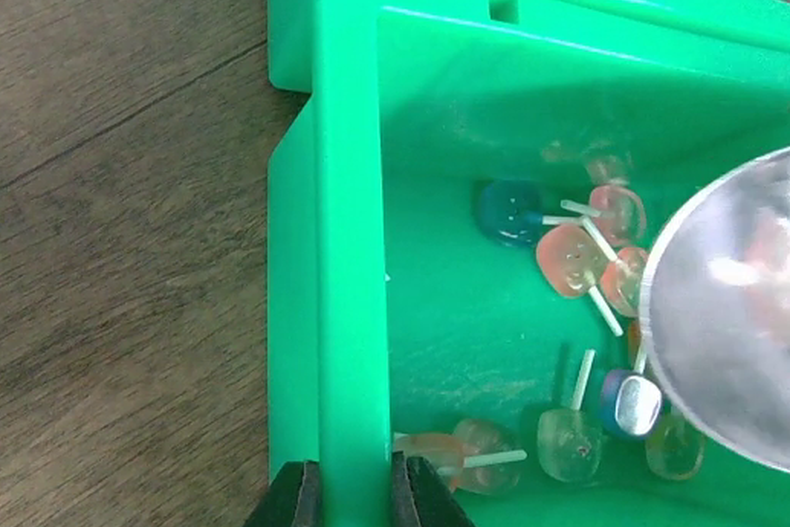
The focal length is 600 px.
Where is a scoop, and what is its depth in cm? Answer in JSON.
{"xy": [749, 375], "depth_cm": 12.9}
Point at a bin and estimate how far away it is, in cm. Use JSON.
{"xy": [413, 326], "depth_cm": 17.6}
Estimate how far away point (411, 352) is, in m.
0.17
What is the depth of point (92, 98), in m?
0.15
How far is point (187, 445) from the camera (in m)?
0.15
